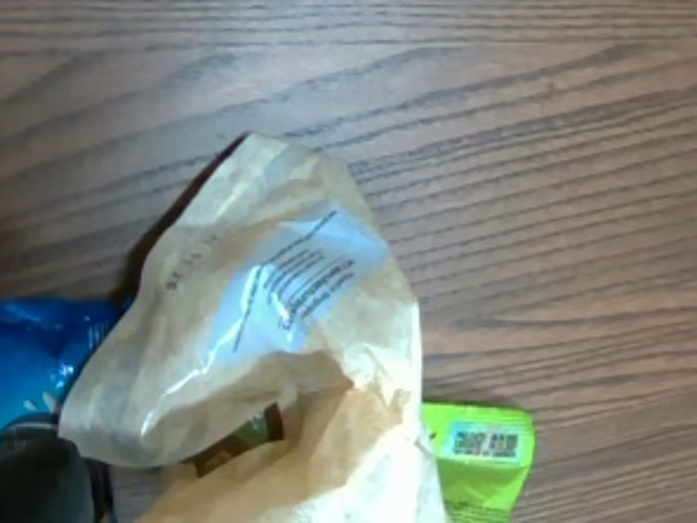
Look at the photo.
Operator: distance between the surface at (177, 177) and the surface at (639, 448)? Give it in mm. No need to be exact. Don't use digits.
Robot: Two hundred fifty millimetres.
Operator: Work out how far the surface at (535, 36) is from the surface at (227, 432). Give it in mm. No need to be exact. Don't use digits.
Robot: Two hundred seven millimetres.
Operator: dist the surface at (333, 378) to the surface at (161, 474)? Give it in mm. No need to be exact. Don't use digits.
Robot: Ninety-four millimetres.
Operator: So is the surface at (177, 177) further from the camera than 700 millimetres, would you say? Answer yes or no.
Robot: No.
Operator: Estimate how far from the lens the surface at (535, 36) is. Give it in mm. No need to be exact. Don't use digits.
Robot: Three hundred twenty-seven millimetres.
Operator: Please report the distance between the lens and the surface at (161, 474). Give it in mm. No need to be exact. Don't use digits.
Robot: Three hundred six millimetres.
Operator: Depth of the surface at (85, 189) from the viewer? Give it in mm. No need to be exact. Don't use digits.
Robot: Two hundred ninety-eight millimetres.
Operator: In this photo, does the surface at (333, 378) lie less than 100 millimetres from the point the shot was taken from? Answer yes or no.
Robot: No.
